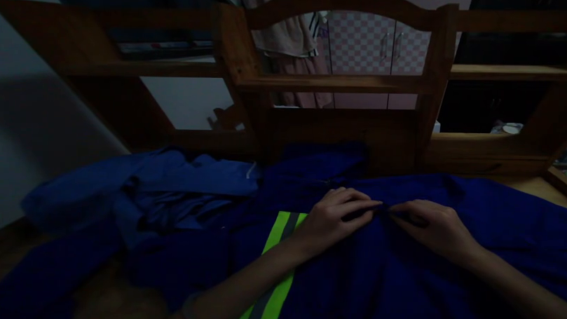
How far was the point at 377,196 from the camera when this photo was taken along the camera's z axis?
1.119 ft

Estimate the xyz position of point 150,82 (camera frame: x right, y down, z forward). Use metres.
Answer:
(-0.433, -0.360, 0.950)

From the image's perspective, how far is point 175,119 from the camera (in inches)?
42.01

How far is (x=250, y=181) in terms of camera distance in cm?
46.7

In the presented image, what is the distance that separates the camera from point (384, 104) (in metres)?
1.513

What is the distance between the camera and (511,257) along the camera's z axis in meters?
0.211

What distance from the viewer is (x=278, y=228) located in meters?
0.357

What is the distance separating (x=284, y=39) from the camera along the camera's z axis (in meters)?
1.119

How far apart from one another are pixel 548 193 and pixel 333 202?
466 mm

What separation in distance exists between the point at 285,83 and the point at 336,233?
0.340m

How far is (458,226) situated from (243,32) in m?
0.539

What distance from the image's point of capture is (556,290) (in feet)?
0.544

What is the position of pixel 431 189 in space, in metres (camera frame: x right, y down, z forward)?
(0.256, 0.075, 0.331)

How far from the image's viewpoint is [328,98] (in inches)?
58.62

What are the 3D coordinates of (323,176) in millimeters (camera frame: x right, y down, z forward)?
(70, 41, 388)

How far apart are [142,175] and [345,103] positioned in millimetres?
1500
